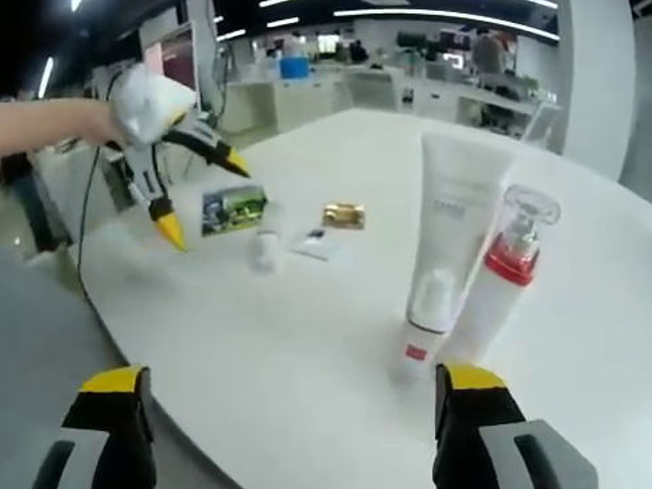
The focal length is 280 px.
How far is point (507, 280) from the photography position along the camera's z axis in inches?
6.11

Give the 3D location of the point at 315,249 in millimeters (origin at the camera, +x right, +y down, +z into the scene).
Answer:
(-13, 7, 379)

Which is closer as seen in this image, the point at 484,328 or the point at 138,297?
the point at 484,328

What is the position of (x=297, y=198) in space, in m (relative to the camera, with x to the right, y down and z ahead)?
(-0.050, -0.080, 0.494)

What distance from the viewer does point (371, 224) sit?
425 millimetres

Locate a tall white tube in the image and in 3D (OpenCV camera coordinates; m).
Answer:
(449, 236), at (0.086, -0.006, 0.186)

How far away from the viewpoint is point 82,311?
280mm

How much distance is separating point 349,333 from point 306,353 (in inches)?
1.87

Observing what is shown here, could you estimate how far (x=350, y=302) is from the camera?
0.997 ft

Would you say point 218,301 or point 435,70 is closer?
point 218,301

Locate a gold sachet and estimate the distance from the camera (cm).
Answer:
[344,214], 44.4 cm

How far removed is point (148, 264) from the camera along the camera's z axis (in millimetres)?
361

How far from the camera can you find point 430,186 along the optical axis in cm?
17.8

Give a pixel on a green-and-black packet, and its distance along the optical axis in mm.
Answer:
(233,206), 477 mm

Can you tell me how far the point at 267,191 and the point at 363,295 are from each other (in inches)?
11.89

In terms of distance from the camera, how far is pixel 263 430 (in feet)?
0.629

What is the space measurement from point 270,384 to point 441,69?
14.419 ft

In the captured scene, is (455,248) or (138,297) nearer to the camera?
(455,248)

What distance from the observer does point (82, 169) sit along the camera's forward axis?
123.9cm

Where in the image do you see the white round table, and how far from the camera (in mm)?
(271, 350), 256 mm

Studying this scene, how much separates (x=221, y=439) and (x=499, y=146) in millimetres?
1006

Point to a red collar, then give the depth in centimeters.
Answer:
(508,274), 15.3 centimeters

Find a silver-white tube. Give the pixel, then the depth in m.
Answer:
(266, 247), 0.355 m
